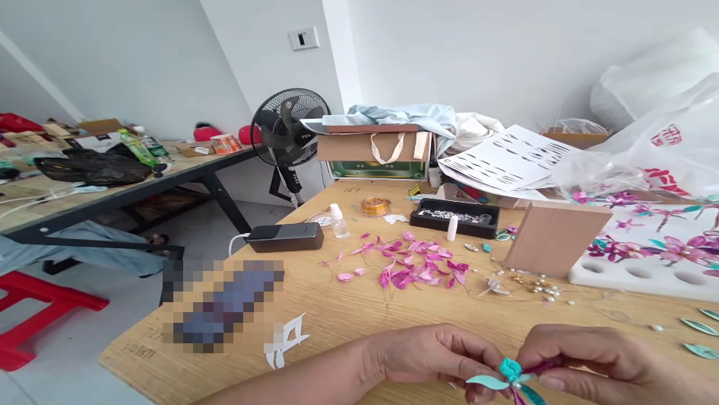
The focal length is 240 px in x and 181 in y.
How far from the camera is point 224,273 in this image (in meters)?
0.358

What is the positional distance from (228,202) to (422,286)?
1257 millimetres

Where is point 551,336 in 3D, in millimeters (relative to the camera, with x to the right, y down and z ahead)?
(141, 131, 164)

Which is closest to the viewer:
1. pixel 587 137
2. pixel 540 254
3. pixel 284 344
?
pixel 284 344

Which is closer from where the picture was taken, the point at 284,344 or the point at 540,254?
the point at 284,344

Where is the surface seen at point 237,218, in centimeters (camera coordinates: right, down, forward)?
(-66.7, 11.9, 131.8)

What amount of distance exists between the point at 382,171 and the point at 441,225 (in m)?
0.329

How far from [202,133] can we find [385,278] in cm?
185.0

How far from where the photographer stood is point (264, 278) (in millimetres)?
384

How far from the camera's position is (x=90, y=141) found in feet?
5.514

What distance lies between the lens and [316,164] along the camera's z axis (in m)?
1.382

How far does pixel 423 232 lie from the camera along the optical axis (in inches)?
18.26

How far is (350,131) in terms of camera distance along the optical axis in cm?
60.5

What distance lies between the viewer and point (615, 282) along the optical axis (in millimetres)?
305

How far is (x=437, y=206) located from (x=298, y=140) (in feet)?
2.281

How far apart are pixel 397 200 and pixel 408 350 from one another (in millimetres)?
436

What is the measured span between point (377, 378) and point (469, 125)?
750mm

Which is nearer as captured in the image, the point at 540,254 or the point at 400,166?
the point at 540,254

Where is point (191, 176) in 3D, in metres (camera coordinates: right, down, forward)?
(-0.737, -0.149, 1.078)

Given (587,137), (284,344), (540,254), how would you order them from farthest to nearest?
1. (587,137)
2. (540,254)
3. (284,344)

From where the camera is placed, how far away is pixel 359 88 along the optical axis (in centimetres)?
113.9

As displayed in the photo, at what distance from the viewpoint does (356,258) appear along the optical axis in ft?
1.352
